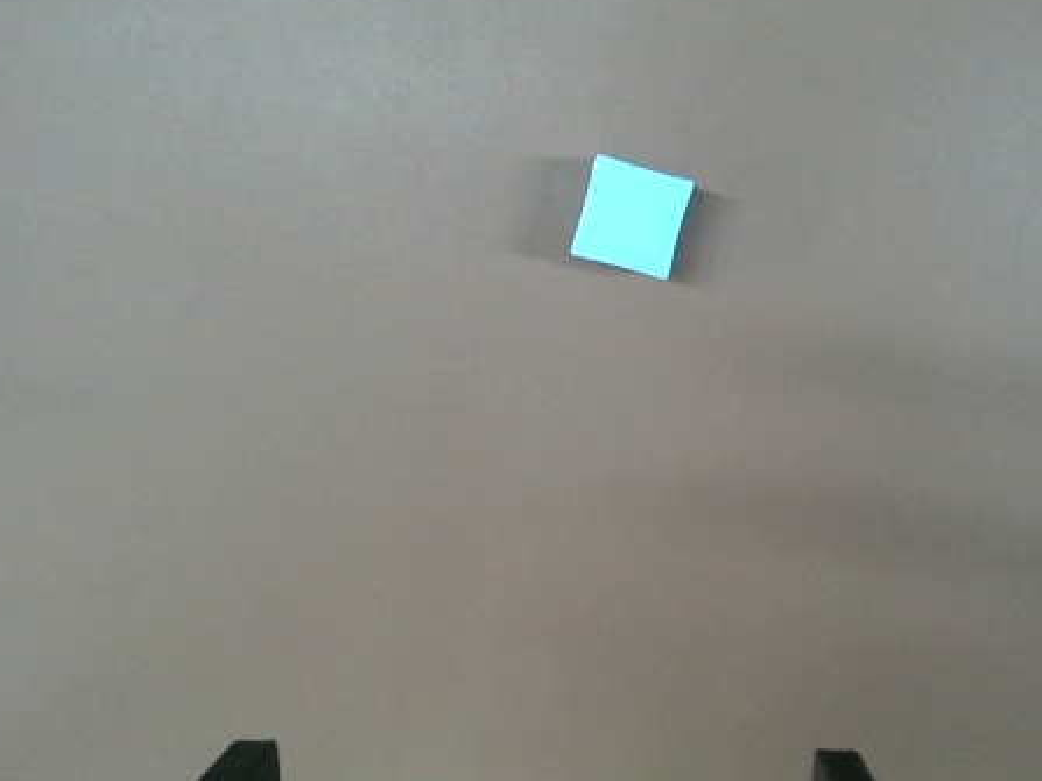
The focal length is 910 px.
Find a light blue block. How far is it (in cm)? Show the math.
Location: (630, 222)
Endpoints: (619, 268), (645, 168)
Size in pixels = sqrt((645 - 619)**2 + (268 - 168)**2) = 103 px
Physical size ~ 5.8 cm
Depth = focal length * physical size / size in pixels = 910 * 5.8 / 103 = 51.2 cm
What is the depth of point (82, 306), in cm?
61.3
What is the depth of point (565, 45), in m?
0.560
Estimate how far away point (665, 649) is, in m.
0.671
